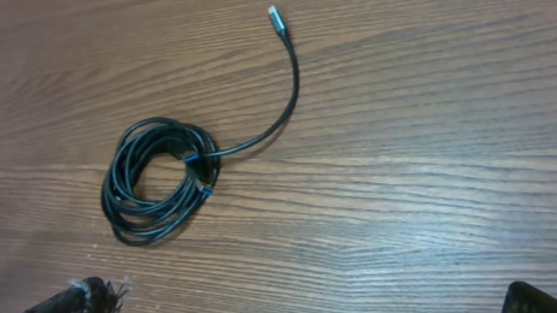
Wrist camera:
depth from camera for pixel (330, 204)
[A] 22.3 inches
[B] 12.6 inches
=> [B]
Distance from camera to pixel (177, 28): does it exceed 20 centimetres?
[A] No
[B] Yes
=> [B]
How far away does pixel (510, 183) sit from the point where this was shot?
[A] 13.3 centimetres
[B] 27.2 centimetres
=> [B]
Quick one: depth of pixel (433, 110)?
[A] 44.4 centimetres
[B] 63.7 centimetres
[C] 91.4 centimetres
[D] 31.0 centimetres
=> [D]
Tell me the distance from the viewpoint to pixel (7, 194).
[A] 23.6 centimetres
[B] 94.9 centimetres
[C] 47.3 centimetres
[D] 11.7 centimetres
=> [C]
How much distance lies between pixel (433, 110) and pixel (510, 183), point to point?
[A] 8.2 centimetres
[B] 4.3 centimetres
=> [A]
